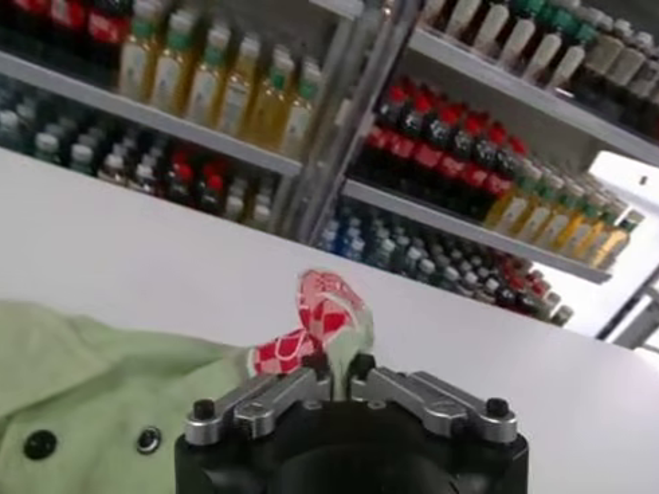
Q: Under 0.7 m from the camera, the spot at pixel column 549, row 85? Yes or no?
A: no
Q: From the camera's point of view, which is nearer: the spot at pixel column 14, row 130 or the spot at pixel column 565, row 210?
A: the spot at pixel column 14, row 130
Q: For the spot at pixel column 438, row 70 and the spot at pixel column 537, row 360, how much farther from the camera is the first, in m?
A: about 0.74 m
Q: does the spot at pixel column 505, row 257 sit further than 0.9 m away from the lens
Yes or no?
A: yes
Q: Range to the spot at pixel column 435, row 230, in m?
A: about 1.47 m
